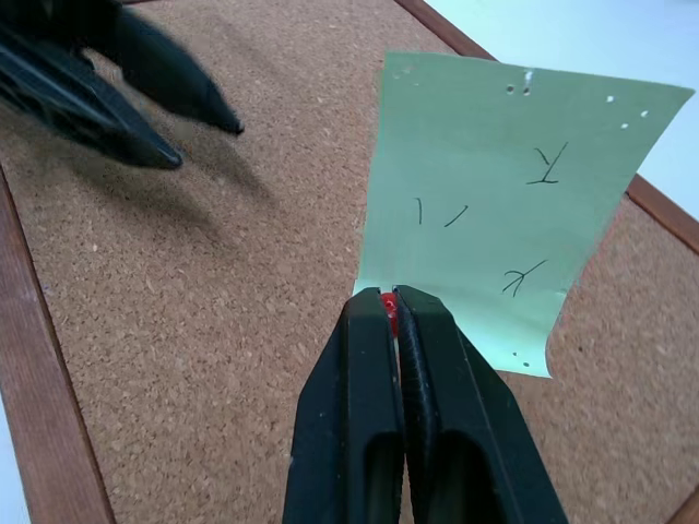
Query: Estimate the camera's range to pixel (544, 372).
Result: 16.0 cm
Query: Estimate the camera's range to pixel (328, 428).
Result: 6.1 cm
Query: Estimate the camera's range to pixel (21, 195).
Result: 17.6 cm
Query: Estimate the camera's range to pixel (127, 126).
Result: 14.7 cm
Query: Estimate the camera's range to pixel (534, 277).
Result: 15.6 cm
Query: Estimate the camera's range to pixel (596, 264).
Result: 19.4 cm
